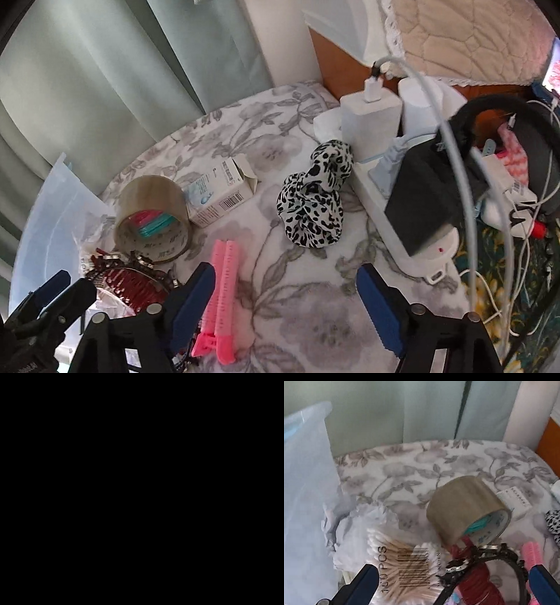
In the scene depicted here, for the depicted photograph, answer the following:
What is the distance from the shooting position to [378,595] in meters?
0.12

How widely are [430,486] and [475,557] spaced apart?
0.18 meters

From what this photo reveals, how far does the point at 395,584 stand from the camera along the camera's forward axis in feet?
0.42

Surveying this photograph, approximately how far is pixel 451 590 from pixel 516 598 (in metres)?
0.12

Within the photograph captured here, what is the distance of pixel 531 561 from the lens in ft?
0.56

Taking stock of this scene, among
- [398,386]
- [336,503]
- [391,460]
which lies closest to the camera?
[336,503]

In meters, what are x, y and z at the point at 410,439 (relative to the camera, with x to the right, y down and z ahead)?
(-0.026, -0.111, 0.357)

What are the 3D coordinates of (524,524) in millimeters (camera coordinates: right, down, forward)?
(151, 45, 228)

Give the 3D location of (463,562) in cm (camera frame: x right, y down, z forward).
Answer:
(2.8, 4.9, 11.4)

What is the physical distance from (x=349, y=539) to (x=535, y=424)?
1.500ft

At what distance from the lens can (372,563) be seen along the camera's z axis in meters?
0.13

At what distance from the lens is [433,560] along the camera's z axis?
141 mm

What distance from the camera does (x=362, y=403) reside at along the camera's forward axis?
27.9 cm

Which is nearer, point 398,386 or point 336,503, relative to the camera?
point 336,503

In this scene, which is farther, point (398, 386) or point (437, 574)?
point (398, 386)

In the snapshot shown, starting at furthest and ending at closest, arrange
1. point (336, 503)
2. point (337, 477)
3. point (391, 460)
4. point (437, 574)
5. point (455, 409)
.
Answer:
point (391, 460) → point (455, 409) → point (337, 477) → point (336, 503) → point (437, 574)

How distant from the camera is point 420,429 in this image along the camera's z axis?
1.112ft

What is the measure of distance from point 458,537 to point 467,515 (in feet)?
0.07

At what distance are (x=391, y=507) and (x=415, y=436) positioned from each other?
0.17 meters

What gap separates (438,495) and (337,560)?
12.1cm

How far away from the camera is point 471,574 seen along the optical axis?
12.7 cm

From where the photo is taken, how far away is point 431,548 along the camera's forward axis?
0.15m

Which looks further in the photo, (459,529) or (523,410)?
(523,410)
